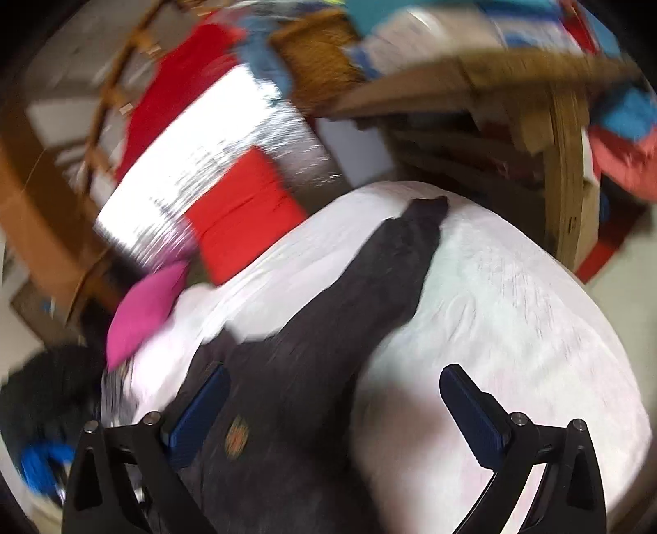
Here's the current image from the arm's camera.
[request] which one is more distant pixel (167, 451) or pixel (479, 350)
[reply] Probably pixel (479, 350).
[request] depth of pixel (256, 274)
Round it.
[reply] I'd say 72 centimeters.
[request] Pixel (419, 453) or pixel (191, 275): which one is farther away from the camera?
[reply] I'd go with pixel (191, 275).
